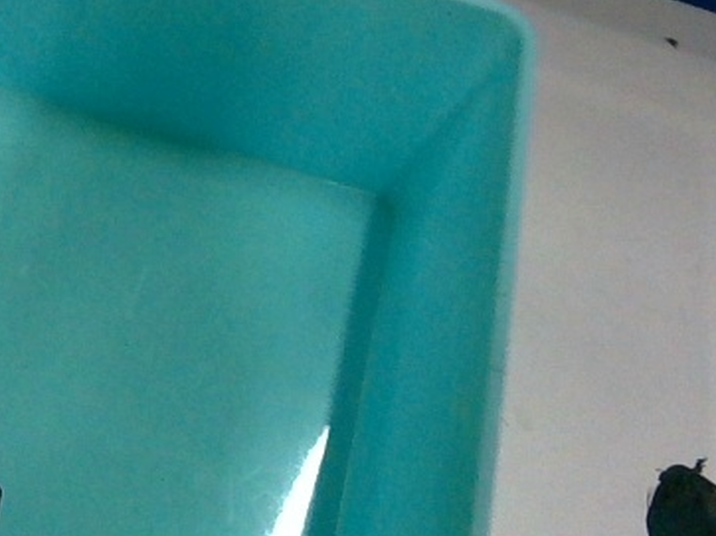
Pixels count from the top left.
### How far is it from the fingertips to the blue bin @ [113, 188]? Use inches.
8.5

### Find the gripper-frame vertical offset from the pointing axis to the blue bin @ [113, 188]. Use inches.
down 1.8

